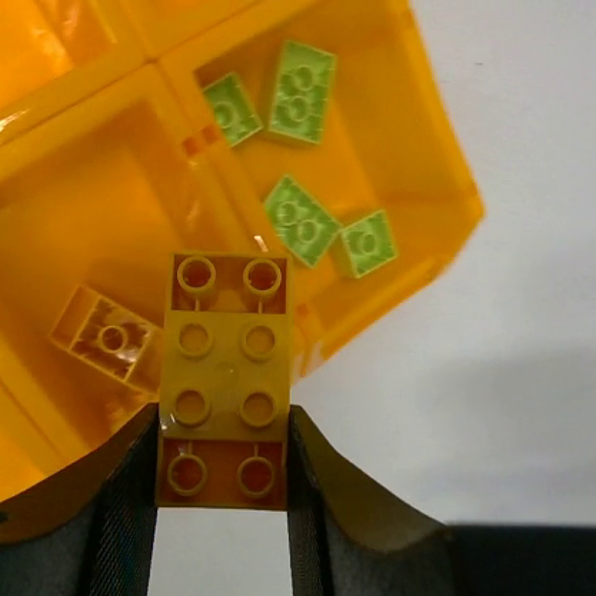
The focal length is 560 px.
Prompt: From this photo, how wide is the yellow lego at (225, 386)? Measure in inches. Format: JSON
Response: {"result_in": 1.2}

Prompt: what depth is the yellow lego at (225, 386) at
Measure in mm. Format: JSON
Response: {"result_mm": 131}

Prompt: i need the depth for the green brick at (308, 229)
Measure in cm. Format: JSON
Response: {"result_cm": 31.8}

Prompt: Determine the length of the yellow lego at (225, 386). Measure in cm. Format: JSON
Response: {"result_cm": 6.0}

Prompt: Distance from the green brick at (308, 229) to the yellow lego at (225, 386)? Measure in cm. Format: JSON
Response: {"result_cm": 20.5}

